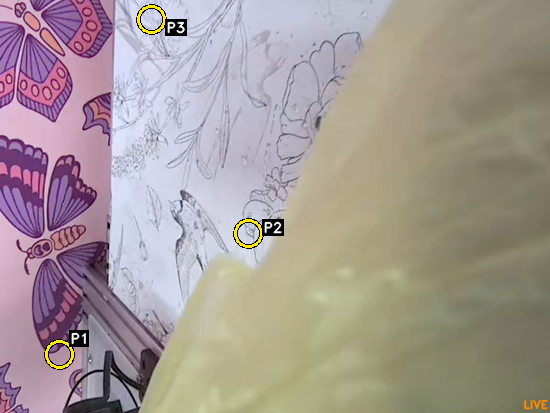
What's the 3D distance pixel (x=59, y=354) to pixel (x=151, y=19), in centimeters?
50.7

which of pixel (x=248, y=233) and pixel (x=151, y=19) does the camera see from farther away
pixel (x=151, y=19)

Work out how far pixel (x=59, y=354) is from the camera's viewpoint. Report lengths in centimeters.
70.6

